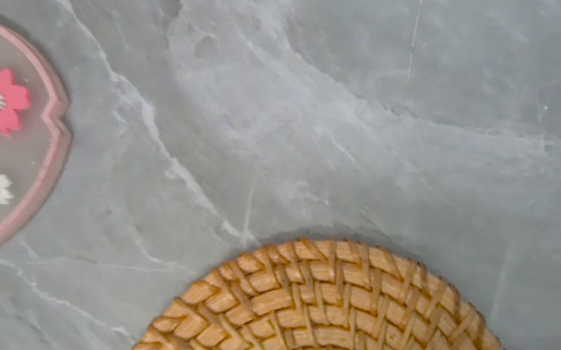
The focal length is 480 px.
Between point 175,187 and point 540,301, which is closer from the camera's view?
point 540,301

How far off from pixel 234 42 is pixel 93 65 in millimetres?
38

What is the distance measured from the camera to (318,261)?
0.120m

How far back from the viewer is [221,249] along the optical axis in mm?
131

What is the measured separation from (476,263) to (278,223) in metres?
0.053

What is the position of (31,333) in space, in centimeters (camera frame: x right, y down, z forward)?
(-6.1, 3.9, 13.7)

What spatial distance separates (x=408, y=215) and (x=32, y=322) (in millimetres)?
99

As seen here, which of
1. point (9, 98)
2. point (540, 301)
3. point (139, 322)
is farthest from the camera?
point (9, 98)

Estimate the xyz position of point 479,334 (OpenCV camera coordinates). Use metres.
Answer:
(0.049, 0.037, 0.107)

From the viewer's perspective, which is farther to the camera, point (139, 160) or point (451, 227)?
point (139, 160)

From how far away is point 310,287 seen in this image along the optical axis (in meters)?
0.119

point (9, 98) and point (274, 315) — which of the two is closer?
point (274, 315)

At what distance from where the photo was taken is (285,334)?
0.388 ft

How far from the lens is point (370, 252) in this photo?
118 millimetres

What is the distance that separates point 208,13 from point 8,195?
0.069 m

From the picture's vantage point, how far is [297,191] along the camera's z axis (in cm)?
13.0

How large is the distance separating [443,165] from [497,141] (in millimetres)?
16

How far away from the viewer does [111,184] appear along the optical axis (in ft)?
0.464

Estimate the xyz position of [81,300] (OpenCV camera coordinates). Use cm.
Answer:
(-4.9, 3.1, 13.6)

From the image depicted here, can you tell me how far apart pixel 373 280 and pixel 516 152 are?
0.051 meters

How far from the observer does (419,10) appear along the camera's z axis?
135 millimetres

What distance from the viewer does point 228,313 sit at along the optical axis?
12.2 centimetres

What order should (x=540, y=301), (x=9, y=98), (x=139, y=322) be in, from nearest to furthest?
(x=540, y=301), (x=139, y=322), (x=9, y=98)
